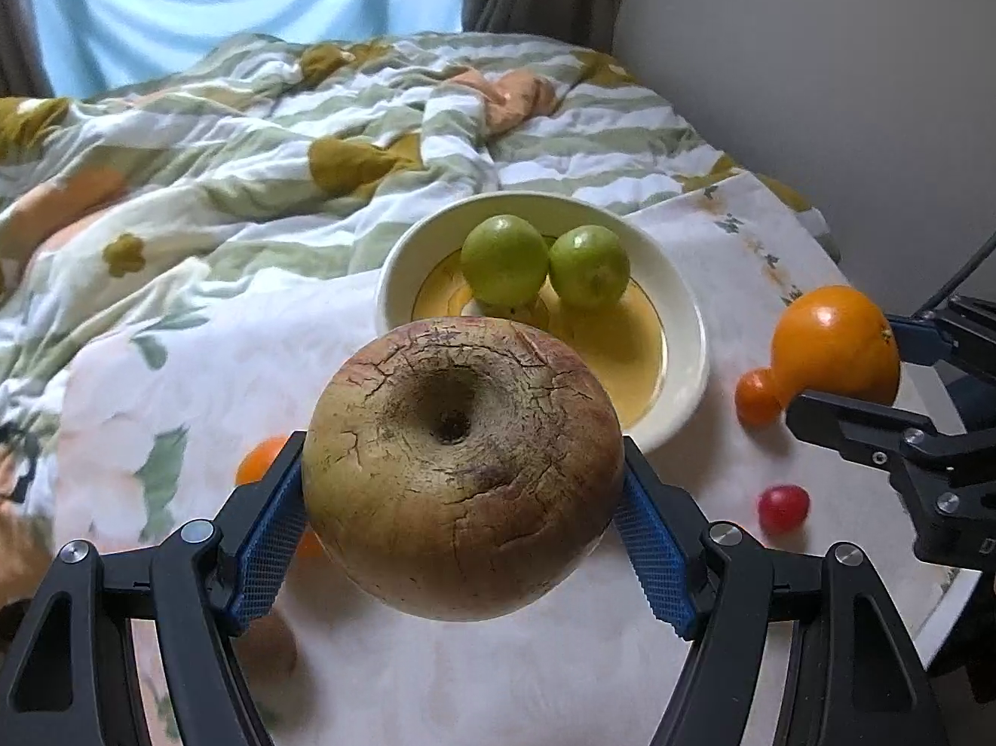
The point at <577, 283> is 3.7 cm above the table.
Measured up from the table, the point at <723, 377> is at 0.0 cm.
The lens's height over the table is 23.3 cm.
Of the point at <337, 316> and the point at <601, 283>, the point at <601, 283> is higher.
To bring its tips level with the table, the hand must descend 10.8 cm.
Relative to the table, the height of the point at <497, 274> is 3.9 cm.
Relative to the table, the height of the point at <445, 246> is 1.9 cm.
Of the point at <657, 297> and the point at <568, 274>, the point at <568, 274> is higher.
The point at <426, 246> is 2.6 cm above the table.
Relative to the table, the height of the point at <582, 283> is 3.8 cm.
